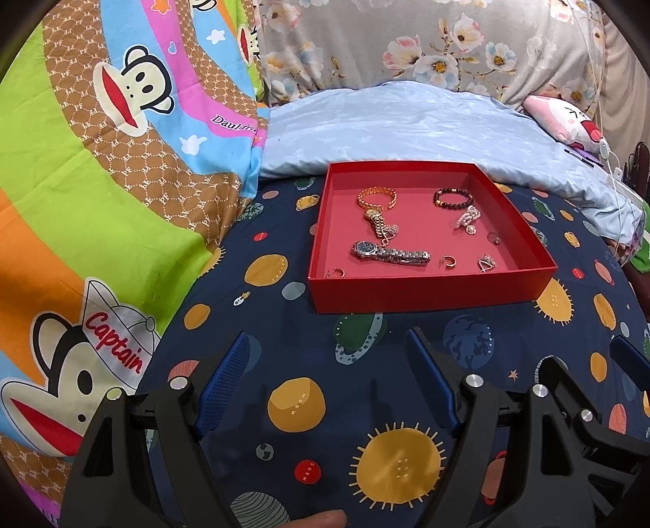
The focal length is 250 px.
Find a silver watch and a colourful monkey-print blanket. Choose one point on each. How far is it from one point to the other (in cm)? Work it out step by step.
Silver watch: at (364, 250), depth ≈ 26.9 cm
Colourful monkey-print blanket: at (134, 122), depth ≈ 27.3 cm
Difference across the image ≈ 42.4 cm
Depth difference = 27.3 - 26.9 = 0.4 cm
Total distance = sqrt(difference across the image^2 + depth difference^2) = sqrt(42.4^2 + 0.4^2) = 42.4 cm
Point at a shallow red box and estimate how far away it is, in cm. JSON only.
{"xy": [371, 286], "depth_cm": 19.5}
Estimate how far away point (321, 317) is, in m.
0.23
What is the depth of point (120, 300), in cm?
18.6
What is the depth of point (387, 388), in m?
0.17
